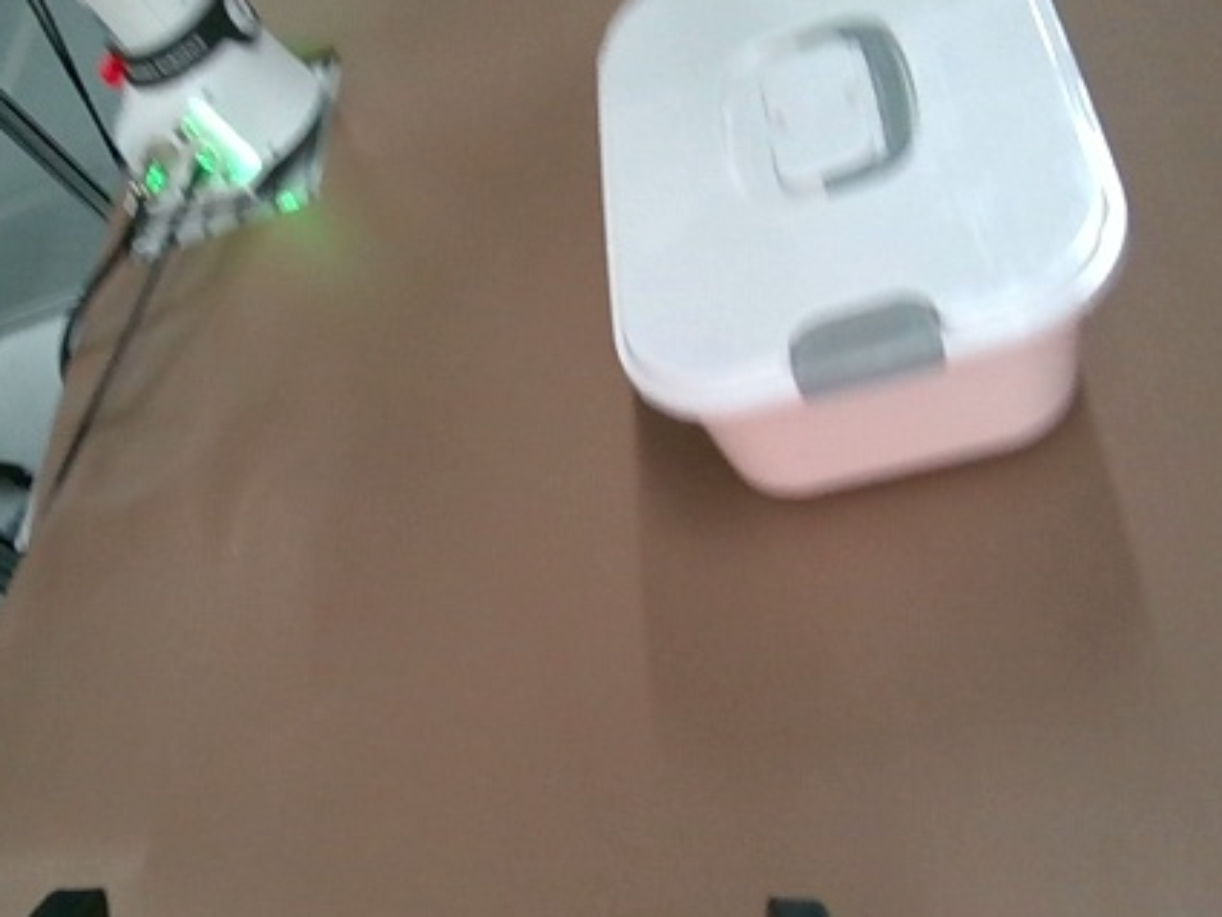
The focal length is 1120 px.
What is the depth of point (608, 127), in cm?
63.4
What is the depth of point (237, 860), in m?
0.706
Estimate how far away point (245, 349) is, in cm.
94.7
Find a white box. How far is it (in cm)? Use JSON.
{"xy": [869, 214], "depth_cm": 52.6}
